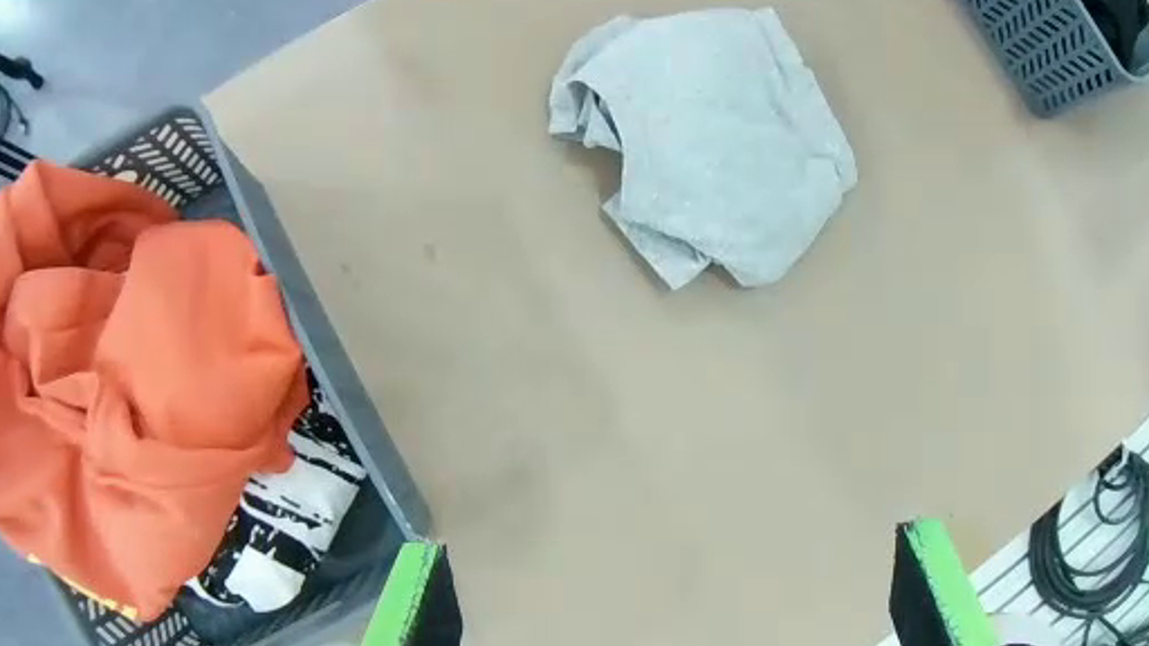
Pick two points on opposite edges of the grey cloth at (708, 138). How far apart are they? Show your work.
Actual span ~ 17.2 cm
Edge pixels: (604, 209), (808, 71)
Span in the image = sqrt((808 - 604)**2 + (209 - 71)**2) = 246 px
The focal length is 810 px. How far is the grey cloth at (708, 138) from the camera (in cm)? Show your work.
Depth = focal length * actual span / span in the image = 810 * 17.2 / 246 = 56.6 cm
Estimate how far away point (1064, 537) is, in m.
0.73
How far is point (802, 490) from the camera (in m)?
0.55
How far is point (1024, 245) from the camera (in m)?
0.61
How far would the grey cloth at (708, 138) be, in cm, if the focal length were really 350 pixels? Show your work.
Depth = focal length * actual span / span in the image = 350 * 17.2 / 246 = 24.5 cm
